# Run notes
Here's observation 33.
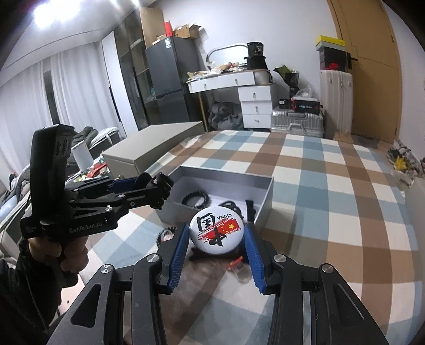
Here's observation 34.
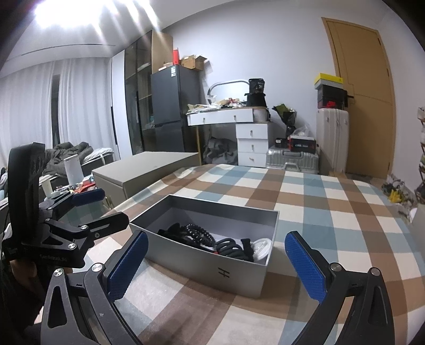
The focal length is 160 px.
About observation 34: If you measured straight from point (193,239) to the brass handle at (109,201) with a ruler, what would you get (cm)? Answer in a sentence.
In the real scene, point (193,239) and the brass handle at (109,201) are separated by 52.5 cm, point to point.
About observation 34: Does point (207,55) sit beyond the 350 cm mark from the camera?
No.
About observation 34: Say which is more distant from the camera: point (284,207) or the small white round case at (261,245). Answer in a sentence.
Of point (284,207) and the small white round case at (261,245), the one with the larger depth is point (284,207).
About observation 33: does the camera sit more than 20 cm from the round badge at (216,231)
No.
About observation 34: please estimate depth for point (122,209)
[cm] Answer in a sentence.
The picture puts point (122,209) at a depth of 35.5 cm.
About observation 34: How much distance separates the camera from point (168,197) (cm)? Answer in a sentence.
From where the picture was taken, point (168,197) is about 27.0 cm away.
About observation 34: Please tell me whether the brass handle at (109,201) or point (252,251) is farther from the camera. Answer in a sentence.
Of the brass handle at (109,201) and point (252,251), the one sitting further away is the brass handle at (109,201).
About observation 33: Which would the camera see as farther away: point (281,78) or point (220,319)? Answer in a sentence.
Between point (281,78) and point (220,319), the greater distance from the camera belongs to point (281,78).
